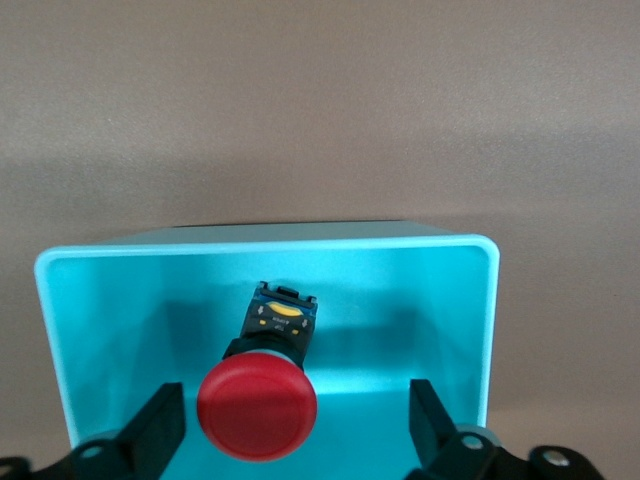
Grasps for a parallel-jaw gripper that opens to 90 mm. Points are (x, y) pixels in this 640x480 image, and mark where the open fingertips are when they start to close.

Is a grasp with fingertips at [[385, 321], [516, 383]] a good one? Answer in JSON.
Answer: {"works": true}

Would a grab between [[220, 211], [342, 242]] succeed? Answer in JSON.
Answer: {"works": false, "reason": "too_narrow"}

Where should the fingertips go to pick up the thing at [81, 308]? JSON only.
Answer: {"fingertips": [[275, 194], [279, 260]]}

